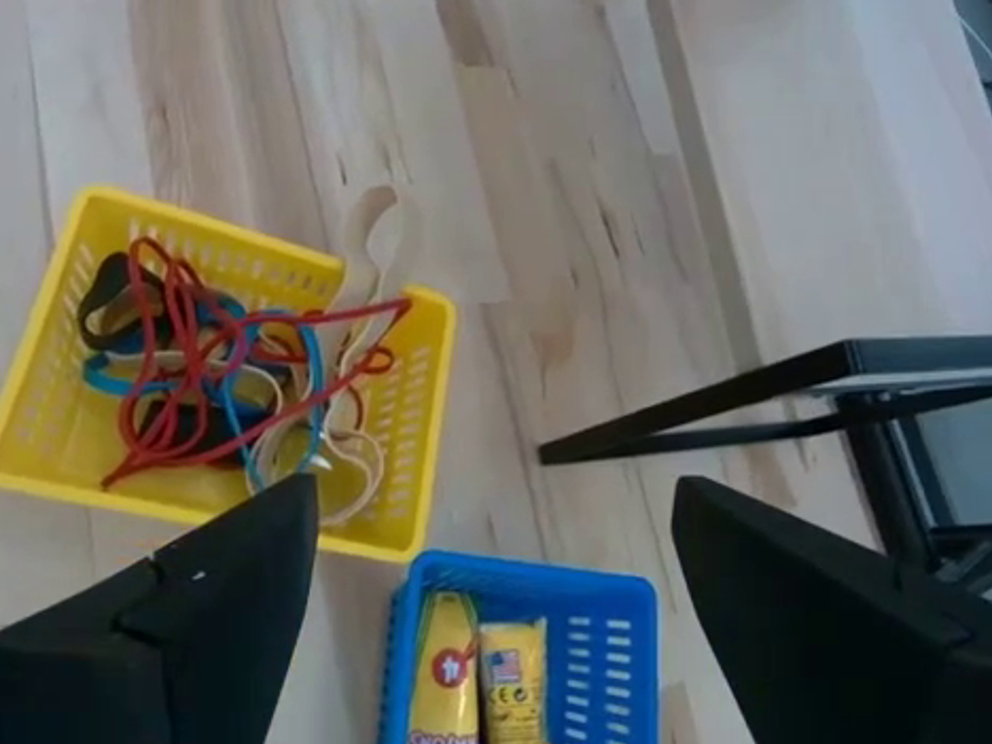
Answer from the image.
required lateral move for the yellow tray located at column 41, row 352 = left
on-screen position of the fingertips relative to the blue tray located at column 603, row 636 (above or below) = above
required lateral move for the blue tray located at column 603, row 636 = right
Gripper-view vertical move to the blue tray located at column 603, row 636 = down
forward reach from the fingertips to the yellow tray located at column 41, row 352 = 13.0 cm
